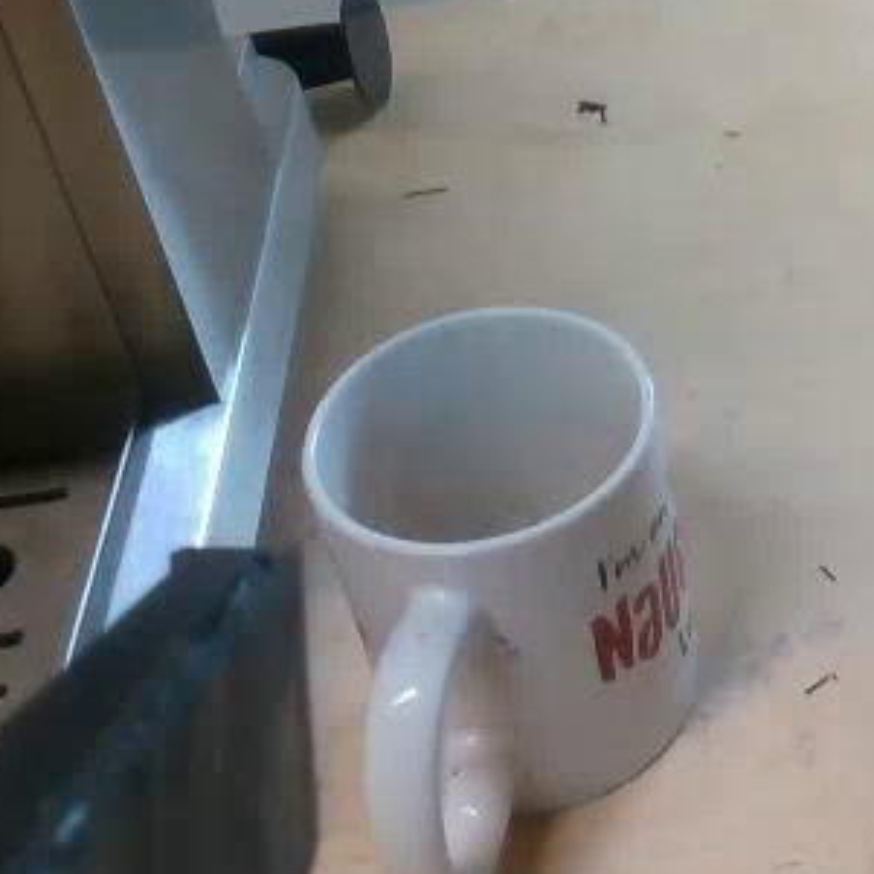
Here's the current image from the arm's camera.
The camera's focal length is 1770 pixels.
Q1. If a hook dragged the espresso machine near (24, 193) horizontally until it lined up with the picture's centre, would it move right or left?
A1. right

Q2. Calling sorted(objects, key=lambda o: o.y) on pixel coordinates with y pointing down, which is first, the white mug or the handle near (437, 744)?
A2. the white mug

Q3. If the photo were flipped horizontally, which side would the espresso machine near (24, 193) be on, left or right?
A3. right

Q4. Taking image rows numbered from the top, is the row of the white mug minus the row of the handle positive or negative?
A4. negative

